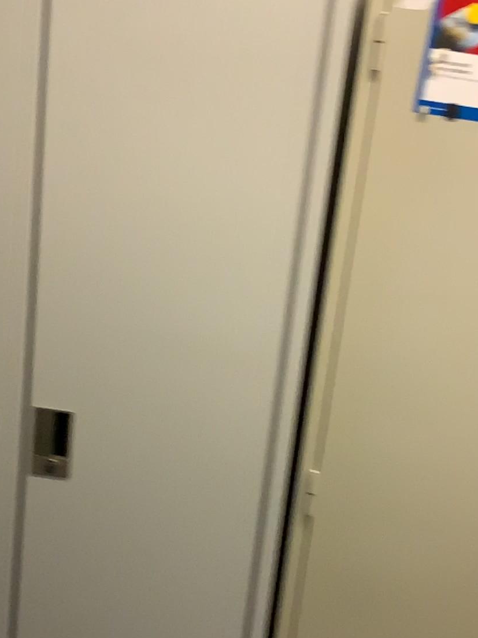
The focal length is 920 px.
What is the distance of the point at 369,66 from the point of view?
153 centimetres

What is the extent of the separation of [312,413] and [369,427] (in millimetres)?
105

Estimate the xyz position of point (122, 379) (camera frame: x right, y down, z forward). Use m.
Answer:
(-0.21, 0.11, 1.67)

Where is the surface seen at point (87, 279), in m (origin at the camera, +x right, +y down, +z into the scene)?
(-0.27, -0.07, 1.65)

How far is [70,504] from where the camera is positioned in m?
1.73

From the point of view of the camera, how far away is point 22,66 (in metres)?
1.59

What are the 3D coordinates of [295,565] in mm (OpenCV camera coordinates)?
(107, 467, 1728)

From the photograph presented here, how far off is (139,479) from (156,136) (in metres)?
0.62

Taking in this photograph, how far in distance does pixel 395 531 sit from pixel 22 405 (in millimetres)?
732

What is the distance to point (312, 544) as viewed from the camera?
1.72 m

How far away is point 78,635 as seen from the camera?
179 centimetres

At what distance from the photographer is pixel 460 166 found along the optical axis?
5.14ft

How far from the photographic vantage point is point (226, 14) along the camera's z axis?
153 cm

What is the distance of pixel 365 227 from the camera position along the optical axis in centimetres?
160

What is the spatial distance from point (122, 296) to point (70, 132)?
0.29 m

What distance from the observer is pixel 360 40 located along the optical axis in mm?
1521
